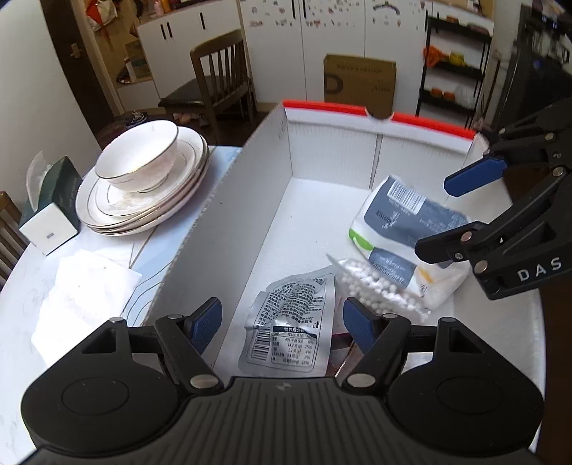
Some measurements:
Q1. What's the camera depth reading for the spot at pixel (x=318, y=285)? No need to be exact. Tell me briefly.
A1. 20 centimeters from the camera.

Q2. Which would the camera see as farther away: the spot at pixel (x=373, y=26) or the spot at pixel (x=298, y=140)? Tell me briefly.
A2. Farther: the spot at pixel (x=373, y=26)

Q3. Looking at this photo, what's the depth of the spot at pixel (x=329, y=63)? No need to be exact. Tell me briefly.
A3. Looks like 134 centimeters.

Q4. Measure how far the spot at pixel (x=298, y=140) and the spot at pixel (x=373, y=26) are from each other. No need to be exact. Answer in a sentence.
A4. It comes to 154 centimeters.

Q5. Quick one: the spot at pixel (x=321, y=323) or the spot at pixel (x=262, y=263), which is farther out from the camera? Answer in a sentence.
A5. I'd go with the spot at pixel (x=262, y=263).

Q6. How far off is the spot at pixel (x=206, y=269) from whoever took this picture? No need to be exact. Tell me briefly.
A6. Around 18 centimeters.

Q7. Could you work out the distance between the spot at pixel (x=318, y=285) and the spot at pixel (x=206, y=269)? No need to be exact. Tell me briefly.
A7. Roughly 8 centimeters in a straight line.

